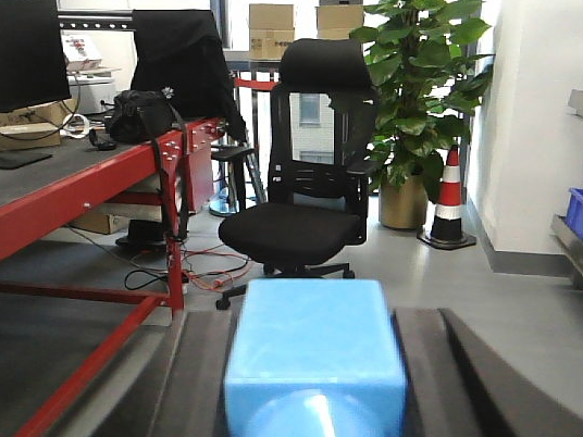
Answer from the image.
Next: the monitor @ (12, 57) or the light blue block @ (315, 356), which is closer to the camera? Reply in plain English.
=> Looking at the monitor @ (12, 57) and the light blue block @ (315, 356), what sits nearer the lens is the light blue block.
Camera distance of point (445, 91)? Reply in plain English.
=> Seen from the camera, point (445, 91) lies at a depth of 2.89 m.
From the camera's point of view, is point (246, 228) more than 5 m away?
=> No
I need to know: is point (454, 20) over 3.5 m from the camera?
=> No
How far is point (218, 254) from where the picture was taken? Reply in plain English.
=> Along the camera's viewing axis, point (218, 254) is 2.79 m out.
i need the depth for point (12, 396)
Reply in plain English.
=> The camera's distance to point (12, 396) comes out to 1.77 m.
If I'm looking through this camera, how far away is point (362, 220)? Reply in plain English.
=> Point (362, 220) is at a depth of 2.19 m.
